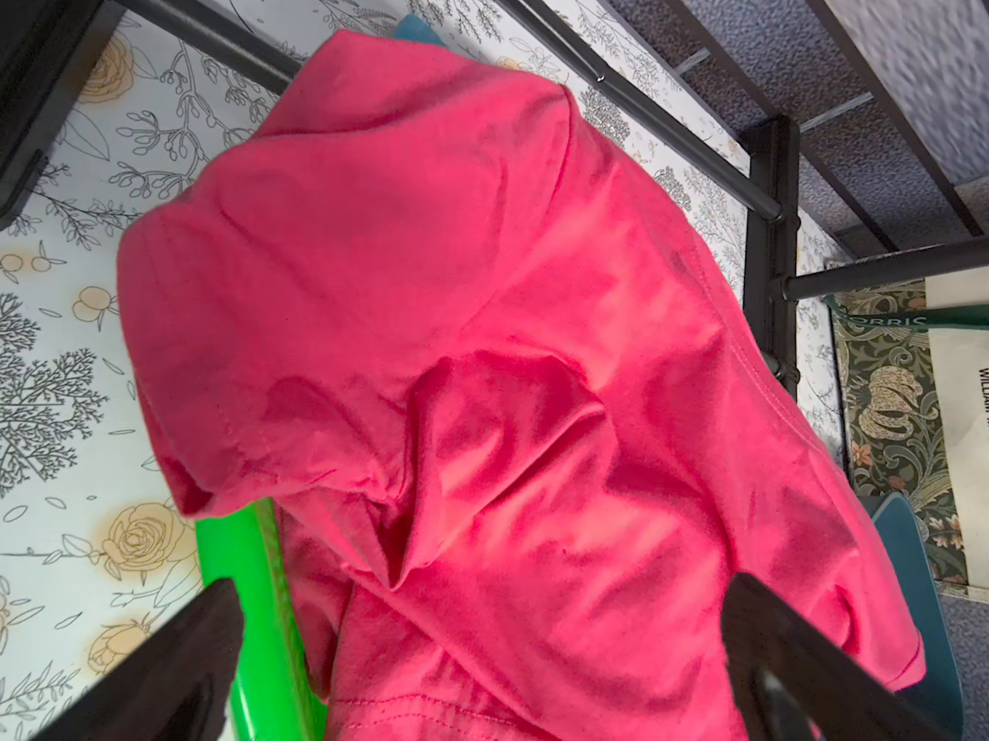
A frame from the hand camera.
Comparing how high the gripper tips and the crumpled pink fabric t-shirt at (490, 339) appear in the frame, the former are lower.
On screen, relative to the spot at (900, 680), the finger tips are higher.
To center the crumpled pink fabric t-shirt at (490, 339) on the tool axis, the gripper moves 0.6 cm to the right and 2.0 cm down.
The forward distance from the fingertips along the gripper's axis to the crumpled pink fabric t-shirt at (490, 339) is 13.2 cm.
